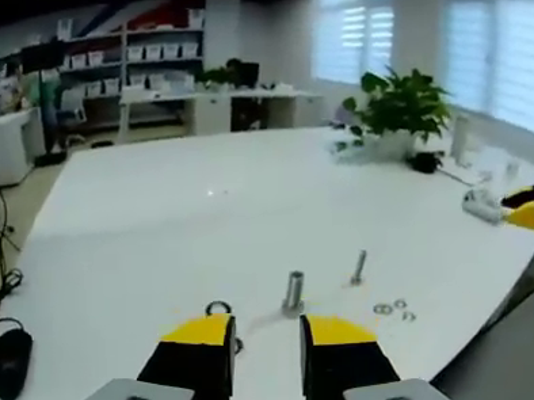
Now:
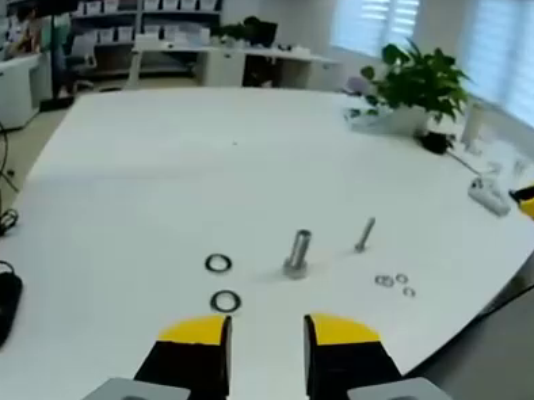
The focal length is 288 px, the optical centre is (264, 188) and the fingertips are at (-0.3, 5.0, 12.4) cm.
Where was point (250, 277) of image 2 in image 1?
[250, 321]
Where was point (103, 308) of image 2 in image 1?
[112, 358]
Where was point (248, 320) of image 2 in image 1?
[251, 362]
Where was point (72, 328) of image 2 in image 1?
[84, 378]
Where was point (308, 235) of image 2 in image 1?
[301, 275]
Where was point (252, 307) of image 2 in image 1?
[254, 349]
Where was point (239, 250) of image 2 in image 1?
[237, 294]
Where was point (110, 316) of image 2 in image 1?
[119, 365]
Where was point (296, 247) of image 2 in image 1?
[291, 288]
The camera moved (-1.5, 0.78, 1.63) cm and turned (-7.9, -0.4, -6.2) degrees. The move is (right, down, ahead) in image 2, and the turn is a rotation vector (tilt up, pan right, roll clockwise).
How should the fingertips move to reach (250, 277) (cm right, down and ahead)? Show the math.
Match in image 1: (250, 321)
Lens distortion: too large to triangulate
Depth: about 35.2 cm
Right of the camera: about -1.9 cm
Down from the camera: about 11.2 cm
Offset = (right, down, depth) - fingertips = (-1.9, 11.2, 35.2) - (-0.3, 5.0, 12.4) = (-1.6, 6.2, 22.8) cm
If I closed now, would that point be between the fingertips? no
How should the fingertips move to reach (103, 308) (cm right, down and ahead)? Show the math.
Match in image 1: (112, 358)
Lens distortion: too large to triangulate
Depth: about 27.1 cm
Right of the camera: about -18.5 cm
Down from the camera: about 13.7 cm
Offset = (right, down, depth) - fingertips = (-18.5, 13.7, 27.1) - (-0.3, 5.0, 12.4) = (-18.2, 8.7, 14.7) cm
If I closed now, would that point be between the fingertips? no
